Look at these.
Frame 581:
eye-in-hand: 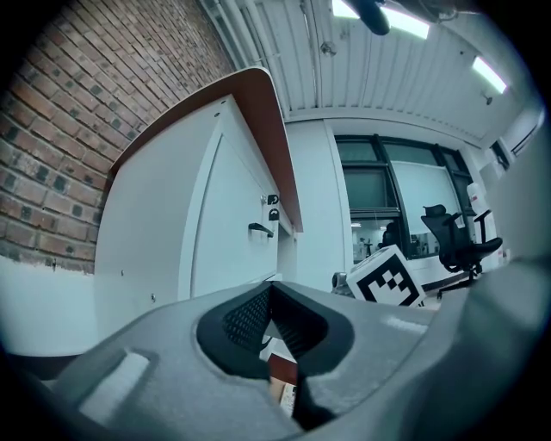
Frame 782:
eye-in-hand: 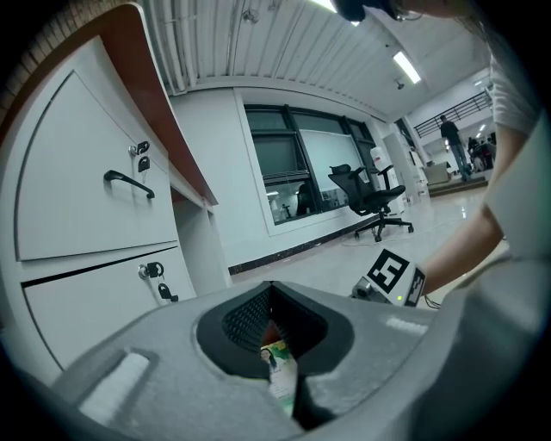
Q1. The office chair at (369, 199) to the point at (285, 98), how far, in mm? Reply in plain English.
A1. Straight-line distance, the office chair at (369, 199) to the point at (285, 98): 2345 millimeters.

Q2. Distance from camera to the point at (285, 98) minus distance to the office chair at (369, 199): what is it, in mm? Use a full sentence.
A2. Subtracting the depth of the office chair at (369, 199) from that of the point at (285, 98) gives 794 millimeters.

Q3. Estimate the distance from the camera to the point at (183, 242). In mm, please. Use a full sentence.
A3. The z-distance from the camera to the point at (183, 242) is 712 millimeters.

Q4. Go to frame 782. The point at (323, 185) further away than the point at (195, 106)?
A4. yep

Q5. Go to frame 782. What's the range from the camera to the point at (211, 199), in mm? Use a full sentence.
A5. The distance between the camera and the point at (211, 199) comes out to 910 millimeters.

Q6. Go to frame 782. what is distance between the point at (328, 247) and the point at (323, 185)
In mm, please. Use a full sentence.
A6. Going straight from the point at (328, 247) to the point at (323, 185) covers 1194 millimeters.

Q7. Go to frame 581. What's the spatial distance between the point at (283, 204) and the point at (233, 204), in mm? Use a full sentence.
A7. distance from the point at (283, 204) to the point at (233, 204) is roughly 412 millimeters

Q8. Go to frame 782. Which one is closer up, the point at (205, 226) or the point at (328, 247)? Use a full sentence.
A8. Between the point at (205, 226) and the point at (328, 247), the one more in the foreground is the point at (205, 226).

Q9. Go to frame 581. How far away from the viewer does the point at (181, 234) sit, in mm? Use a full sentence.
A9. The image puts the point at (181, 234) at a depth of 89 millimeters.

